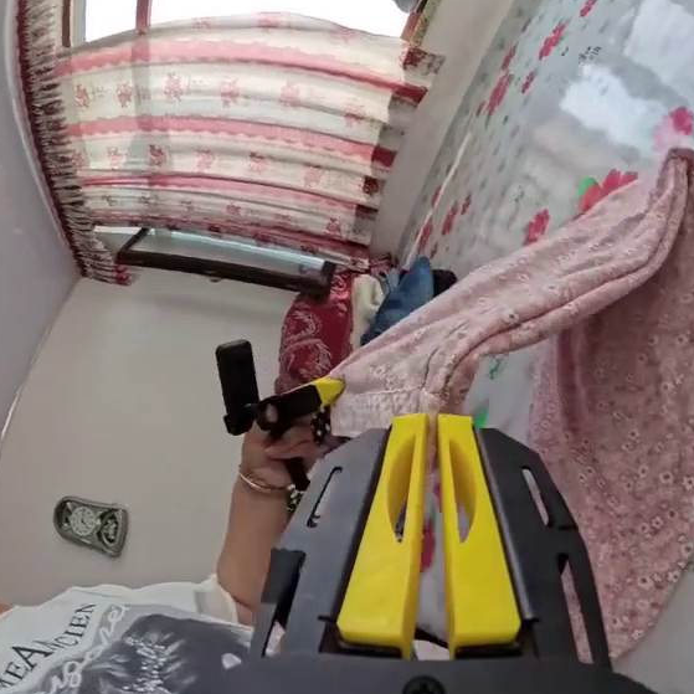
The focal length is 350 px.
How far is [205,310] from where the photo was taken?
2.60 m

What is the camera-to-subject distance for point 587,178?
1.499 ft

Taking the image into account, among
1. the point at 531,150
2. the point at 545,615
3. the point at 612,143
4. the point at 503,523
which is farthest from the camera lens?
the point at 531,150

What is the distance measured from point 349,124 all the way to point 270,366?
158.3cm

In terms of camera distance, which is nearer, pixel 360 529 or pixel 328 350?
pixel 360 529

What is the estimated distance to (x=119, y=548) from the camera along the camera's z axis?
1.63 m

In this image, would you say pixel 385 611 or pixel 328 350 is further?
pixel 328 350

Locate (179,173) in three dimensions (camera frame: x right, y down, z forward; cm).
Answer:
(-104.1, -109.5, 195.7)

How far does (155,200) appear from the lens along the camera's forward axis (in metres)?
2.12

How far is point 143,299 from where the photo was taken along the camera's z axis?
2604 millimetres

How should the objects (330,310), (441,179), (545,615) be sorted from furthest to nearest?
1. (330,310)
2. (441,179)
3. (545,615)

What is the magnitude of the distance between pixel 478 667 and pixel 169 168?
2493 millimetres

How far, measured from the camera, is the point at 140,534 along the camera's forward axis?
172.9cm

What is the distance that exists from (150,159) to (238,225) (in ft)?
2.39

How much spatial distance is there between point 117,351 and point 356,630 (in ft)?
9.39

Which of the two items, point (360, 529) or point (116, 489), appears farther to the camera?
point (116, 489)

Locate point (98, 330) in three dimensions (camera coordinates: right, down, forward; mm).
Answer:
(-1939, -220, 2420)

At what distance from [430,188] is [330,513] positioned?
2.02 m

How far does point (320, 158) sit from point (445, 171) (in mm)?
665

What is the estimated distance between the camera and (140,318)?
251.3 cm

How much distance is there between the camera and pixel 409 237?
81.59 inches

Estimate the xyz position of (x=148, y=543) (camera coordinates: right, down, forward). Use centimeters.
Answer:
(-124.5, 107.7, 170.8)

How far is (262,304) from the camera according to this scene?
2.69m
